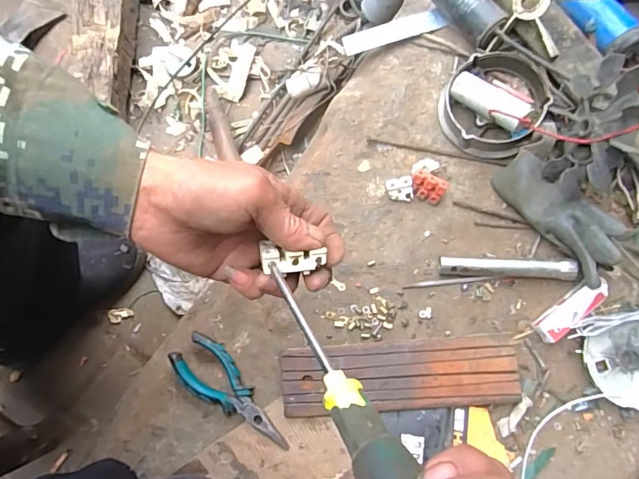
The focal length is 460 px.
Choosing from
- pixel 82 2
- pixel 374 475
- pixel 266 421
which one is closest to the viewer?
pixel 374 475

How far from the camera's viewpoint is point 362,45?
2.093 ft

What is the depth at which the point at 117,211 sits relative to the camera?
0.279 meters

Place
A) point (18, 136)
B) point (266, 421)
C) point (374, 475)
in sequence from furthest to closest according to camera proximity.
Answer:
point (266, 421), point (18, 136), point (374, 475)

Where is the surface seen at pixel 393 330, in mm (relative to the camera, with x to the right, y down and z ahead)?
(87, 107, 542)

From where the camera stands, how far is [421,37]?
63.2 cm

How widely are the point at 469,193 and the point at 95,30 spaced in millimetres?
658

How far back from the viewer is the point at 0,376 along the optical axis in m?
0.701

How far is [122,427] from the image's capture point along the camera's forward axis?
53.9 cm

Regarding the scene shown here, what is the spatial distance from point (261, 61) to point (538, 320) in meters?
0.612

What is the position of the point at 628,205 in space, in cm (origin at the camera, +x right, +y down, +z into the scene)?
(38.2, -4.2, 56.3)

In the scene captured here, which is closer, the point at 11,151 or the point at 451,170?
the point at 11,151

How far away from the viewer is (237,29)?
831 millimetres

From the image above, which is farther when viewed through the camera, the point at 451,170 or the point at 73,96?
the point at 451,170

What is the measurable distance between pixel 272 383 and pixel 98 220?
1.049 ft

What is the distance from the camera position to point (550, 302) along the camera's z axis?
1.797ft

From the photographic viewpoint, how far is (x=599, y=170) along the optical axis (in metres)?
0.477

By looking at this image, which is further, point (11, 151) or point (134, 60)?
point (134, 60)

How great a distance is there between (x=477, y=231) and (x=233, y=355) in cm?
33.4

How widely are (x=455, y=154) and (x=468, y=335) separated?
230 millimetres

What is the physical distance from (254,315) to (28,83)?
349mm

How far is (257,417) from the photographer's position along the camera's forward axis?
1.674 feet

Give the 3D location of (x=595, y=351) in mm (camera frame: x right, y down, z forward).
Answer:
(312, 126, 515)
